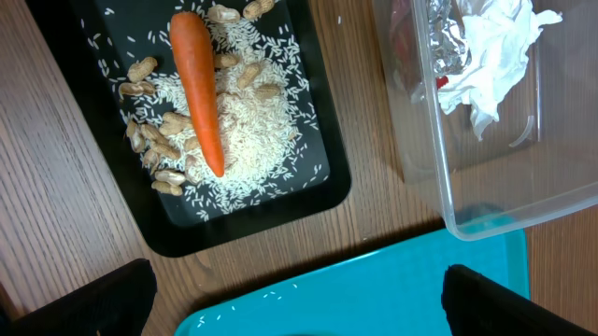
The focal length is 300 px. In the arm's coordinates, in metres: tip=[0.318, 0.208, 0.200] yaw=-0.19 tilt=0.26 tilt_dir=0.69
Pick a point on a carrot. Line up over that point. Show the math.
Carrot: at (190, 35)
Going straight down, the gripper lands at: (264, 151)
Offset right in the picture ≈ -0.055 m
Offset up in the picture ≈ 0.095 m
Picture right, in the arm's axes = (cos(yaw), sin(yaw)) = (cos(-0.19), sin(-0.19)) = (0.982, -0.189)
Picture up, in the arm's axes = (-sin(yaw), cos(yaw)) = (0.189, 0.982)
Move = offset right * picture right + offset up * picture up = -0.055 * (0.982, -0.189) + 0.095 * (0.189, 0.982) = (-0.036, 0.104) m
Goal = tip + move = (0.318, 0.208) + (-0.036, 0.104) = (0.282, 0.312) m
Distance to move = sqrt((-0.036)^2 + 0.104^2) = 0.110 m
Lined up before moving (within 0.02 m)? 0.110 >= 0.02, so no
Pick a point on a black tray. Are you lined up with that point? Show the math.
Black tray: at (177, 236)
Going straight down, the gripper lands at: (264, 151)
Offset right in the picture ≈ -0.084 m
Offset up in the picture ≈ -0.080 m
Picture right, in the arm's axes = (cos(yaw), sin(yaw)) = (cos(-0.19), sin(-0.19)) = (0.982, -0.189)
Picture up, in the arm's axes = (-sin(yaw), cos(yaw)) = (0.189, 0.982)
Move = offset right * picture right + offset up * picture up = -0.084 * (0.982, -0.189) + (-0.080) * (0.189, 0.982) = (-0.098, -0.063) m
Goal = tip + move = (0.318, 0.208) + (-0.098, -0.063) = (0.220, 0.145) m
Distance to move = sqrt((-0.098)^2 + (-0.063)^2) = 0.117 m
Lined up (within 0.02 m)? 0.117 >= 0.02, so no
